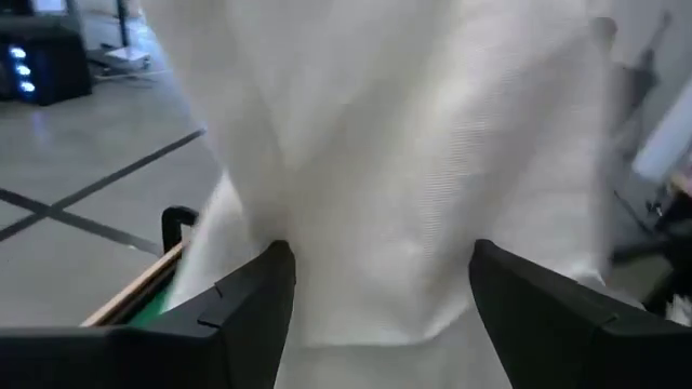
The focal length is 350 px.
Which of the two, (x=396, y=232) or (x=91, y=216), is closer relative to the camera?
(x=396, y=232)

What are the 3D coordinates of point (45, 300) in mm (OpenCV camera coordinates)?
(-1162, 396, 1326)

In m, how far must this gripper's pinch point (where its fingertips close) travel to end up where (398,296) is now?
0.017

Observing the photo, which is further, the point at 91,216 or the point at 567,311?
the point at 91,216

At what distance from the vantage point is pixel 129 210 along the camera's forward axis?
1.841 metres

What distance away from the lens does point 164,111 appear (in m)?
2.902

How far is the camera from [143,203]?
1904 mm

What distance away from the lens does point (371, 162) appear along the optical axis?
0.370 ft

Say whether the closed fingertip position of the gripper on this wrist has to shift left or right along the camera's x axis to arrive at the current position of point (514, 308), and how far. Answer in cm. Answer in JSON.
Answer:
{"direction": "right", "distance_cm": 2.8}

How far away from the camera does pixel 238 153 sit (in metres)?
0.104

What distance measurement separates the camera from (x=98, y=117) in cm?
260.6

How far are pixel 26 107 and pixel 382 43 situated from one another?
3.434 m

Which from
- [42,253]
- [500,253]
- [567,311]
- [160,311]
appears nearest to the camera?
[567,311]

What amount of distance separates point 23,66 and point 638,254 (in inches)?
135.94

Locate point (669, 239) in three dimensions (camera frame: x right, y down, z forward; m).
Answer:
(0.496, 0.064, 0.536)

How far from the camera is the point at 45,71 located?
251.4 centimetres

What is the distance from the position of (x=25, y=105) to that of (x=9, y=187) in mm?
1154

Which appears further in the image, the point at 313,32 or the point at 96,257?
the point at 96,257

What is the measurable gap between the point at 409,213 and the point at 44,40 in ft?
11.122

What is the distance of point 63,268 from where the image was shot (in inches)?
57.39

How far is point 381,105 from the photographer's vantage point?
0.108 meters

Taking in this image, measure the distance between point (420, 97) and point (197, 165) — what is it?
2.454m

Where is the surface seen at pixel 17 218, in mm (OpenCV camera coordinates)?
(-1565, 100, 1636)

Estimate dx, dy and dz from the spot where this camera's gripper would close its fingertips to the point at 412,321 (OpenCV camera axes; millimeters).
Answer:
(11, 23, 9)

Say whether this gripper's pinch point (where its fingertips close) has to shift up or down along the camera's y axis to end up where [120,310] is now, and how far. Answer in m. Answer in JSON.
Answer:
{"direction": "down", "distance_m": 0.123}

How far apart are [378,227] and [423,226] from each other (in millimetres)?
14

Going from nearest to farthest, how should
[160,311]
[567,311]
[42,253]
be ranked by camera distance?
[567,311] → [160,311] → [42,253]
